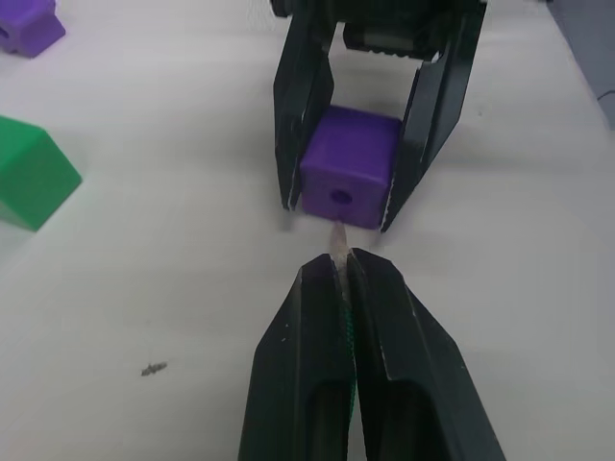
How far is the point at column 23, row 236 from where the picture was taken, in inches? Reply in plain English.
The camera depth at the point at column 23, row 236 is 6.3 inches.
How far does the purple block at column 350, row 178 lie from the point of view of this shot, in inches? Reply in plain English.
The camera is separated from the purple block at column 350, row 178 by 5.0 inches.
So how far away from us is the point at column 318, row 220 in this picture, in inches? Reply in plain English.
The point at column 318, row 220 appears at a camera distance of 5.9 inches.
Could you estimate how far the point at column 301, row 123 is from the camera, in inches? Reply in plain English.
The point at column 301, row 123 appears at a camera distance of 4.9 inches.
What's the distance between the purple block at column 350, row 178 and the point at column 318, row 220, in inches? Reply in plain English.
The straight-line distance between the purple block at column 350, row 178 and the point at column 318, row 220 is 1.1 inches.
